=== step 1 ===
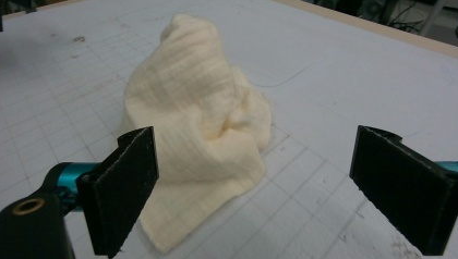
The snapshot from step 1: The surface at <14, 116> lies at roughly 24.3 centimetres from the camera.
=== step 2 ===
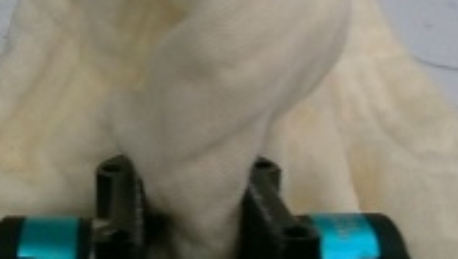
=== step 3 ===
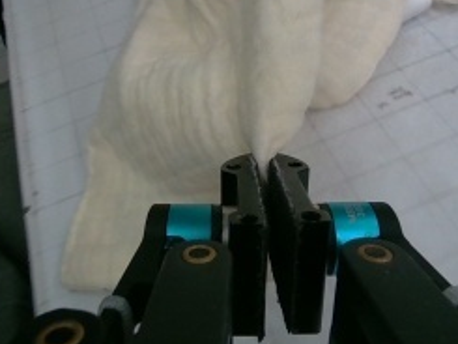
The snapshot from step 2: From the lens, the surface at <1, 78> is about 11.8 centimetres away.
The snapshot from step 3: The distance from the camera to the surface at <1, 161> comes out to 28.0 centimetres.
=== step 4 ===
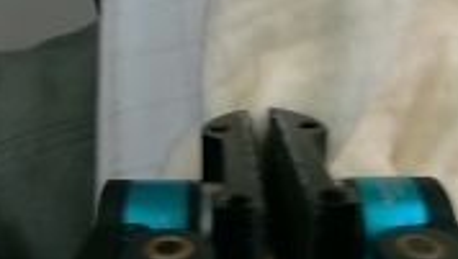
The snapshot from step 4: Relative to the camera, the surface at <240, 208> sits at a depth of 7.7 centimetres.
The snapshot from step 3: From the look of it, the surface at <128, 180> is 16.6 centimetres from the camera.
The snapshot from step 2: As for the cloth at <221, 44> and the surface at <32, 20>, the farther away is the surface at <32, 20>.
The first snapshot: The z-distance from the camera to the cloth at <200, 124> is 17.6 centimetres.
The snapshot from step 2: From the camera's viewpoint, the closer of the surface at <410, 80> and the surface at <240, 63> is the surface at <240, 63>.
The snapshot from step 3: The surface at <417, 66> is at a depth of 17.7 centimetres.
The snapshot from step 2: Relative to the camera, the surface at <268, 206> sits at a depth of 8.2 centimetres.
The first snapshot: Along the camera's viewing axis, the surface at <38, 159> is 20.5 centimetres out.
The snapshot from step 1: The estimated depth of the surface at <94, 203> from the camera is 6.1 centimetres.
